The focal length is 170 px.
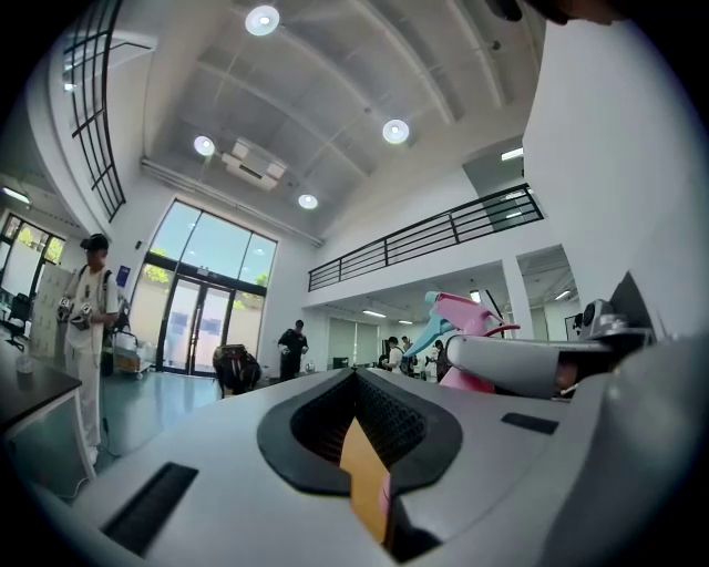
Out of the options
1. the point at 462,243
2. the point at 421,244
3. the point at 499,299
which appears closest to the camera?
the point at 462,243

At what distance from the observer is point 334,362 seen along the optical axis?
15.350 feet

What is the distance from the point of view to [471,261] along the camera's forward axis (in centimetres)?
198.7

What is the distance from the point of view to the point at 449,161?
8.042 feet

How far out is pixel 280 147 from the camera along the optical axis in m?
2.92

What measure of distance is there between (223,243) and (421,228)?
14.259 feet

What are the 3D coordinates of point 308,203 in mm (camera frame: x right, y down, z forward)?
(-1039, -1898, 3546)

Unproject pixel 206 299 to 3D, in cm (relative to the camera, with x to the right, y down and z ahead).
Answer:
(-318.5, 30.1, 293.3)

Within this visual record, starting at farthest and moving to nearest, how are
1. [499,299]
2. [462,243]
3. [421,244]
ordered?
[499,299], [421,244], [462,243]

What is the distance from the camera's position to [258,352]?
11.035 ft

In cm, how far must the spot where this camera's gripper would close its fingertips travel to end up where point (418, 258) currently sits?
268.1

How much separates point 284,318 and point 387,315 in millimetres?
2837

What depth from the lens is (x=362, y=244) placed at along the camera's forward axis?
11.993ft

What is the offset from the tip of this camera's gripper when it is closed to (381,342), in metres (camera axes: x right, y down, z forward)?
(1.085, 2.199, 6.229)

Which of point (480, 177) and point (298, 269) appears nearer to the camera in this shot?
point (480, 177)

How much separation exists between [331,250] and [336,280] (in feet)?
3.06

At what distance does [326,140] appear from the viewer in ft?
9.40

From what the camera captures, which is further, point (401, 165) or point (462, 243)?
point (401, 165)

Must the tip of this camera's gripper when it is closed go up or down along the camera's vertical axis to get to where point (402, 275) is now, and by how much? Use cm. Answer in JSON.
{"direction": "up", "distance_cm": 22.5}

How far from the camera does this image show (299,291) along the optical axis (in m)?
4.41

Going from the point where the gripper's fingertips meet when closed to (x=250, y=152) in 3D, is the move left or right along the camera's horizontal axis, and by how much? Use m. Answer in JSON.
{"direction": "left", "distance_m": 1.979}

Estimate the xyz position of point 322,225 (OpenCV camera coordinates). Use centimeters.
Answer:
(-92.2, -180.5, 478.7)

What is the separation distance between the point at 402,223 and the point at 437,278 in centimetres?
134.1

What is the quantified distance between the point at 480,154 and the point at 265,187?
174.29 inches

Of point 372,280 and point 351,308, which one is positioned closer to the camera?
point 372,280

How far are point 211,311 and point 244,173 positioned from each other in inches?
121.51

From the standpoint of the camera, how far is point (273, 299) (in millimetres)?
3852
